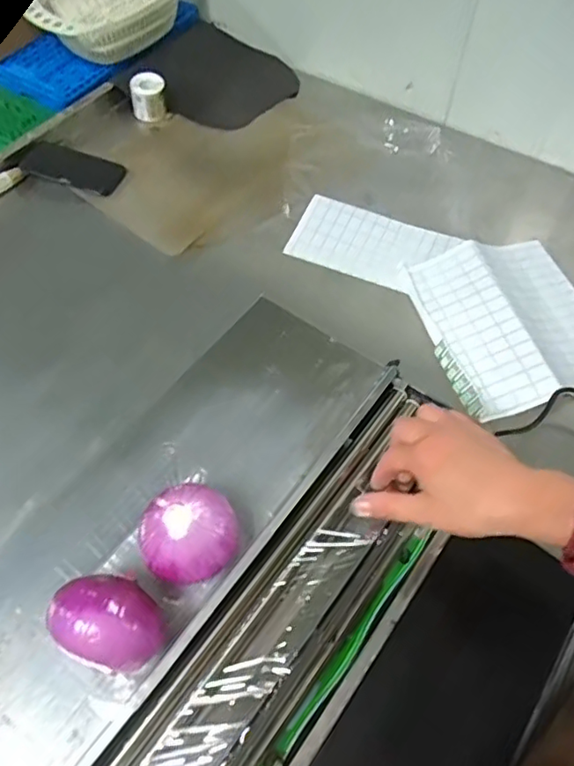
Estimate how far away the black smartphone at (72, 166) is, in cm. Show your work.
Opposite edges: (26, 153), (120, 183)
Real size across the line of sight ≈ 17.0 cm
Apparent size = √((120 − 26)² + (183 − 153)²) = 99 px
Focal length ≈ 570 px
Depth = focal length × real size / apparent size = 570 × 17.0 / 99 = 97.9 cm
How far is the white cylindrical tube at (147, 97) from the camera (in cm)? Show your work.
Opposite edges: (147, 70), (147, 123)
Real size across the line of sight ≈ 9.7 cm
Apparent size = 123 − 70 = 53 px
Depth = focal length × real size / apparent size = 570 × 9.7 / 53 = 104.3 cm
